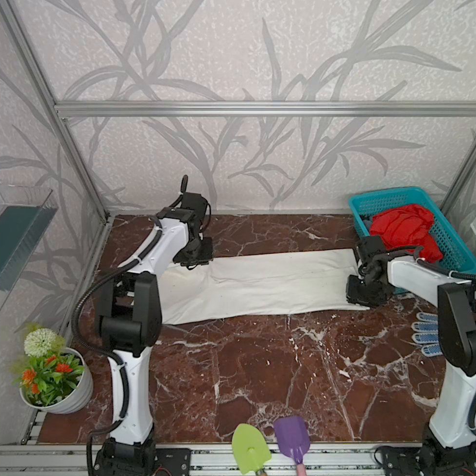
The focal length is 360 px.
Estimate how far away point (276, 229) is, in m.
1.200
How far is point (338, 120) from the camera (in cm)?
103.1
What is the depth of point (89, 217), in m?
1.207
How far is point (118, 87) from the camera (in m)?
0.943
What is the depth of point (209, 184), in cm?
120.2
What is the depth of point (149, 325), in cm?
57.6
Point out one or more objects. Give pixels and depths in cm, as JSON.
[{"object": "green toy shovel", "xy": [250, 451], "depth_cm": 75.9}, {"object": "aluminium frame crossbar", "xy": [63, 110], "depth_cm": 95.8}, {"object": "aluminium front rail", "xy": [14, 468], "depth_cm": 76.5}, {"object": "potted artificial flowers", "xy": [51, 377], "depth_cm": 71.5}, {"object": "purple toy shovel", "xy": [293, 435], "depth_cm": 78.3}]
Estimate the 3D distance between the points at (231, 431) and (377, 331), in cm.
45.4
